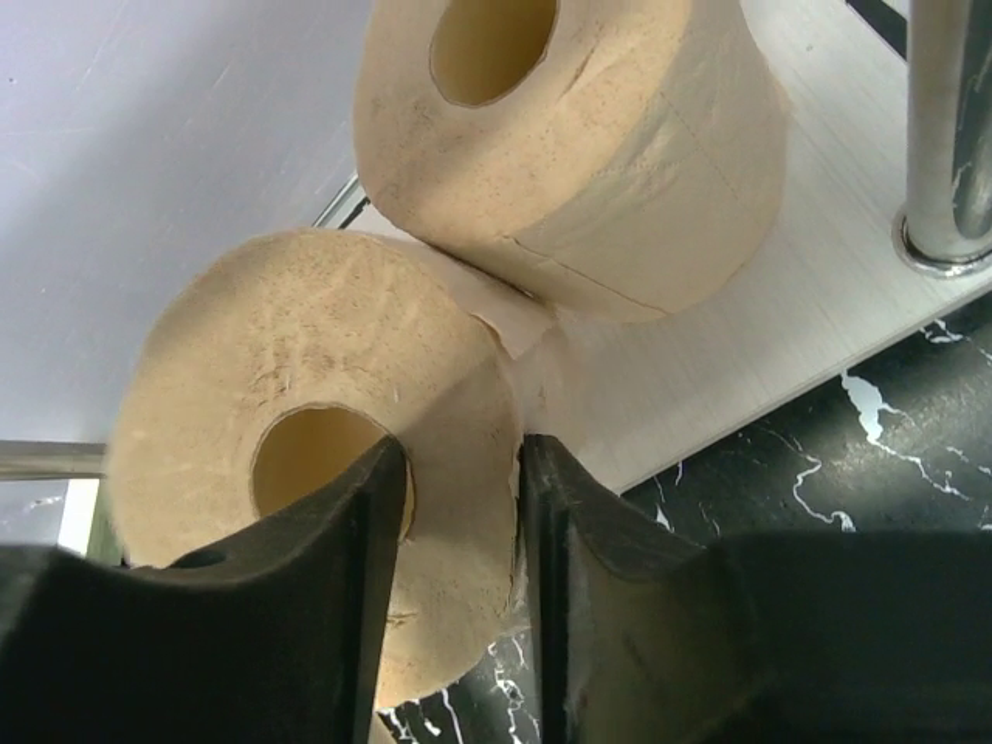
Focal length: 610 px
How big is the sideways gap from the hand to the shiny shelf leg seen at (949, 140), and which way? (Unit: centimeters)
10.1 cm to the right.
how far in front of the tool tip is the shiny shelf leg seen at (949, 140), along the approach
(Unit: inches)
1.2 in.
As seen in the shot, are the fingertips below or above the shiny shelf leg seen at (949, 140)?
Below.
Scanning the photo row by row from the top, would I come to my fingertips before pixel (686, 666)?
Yes.
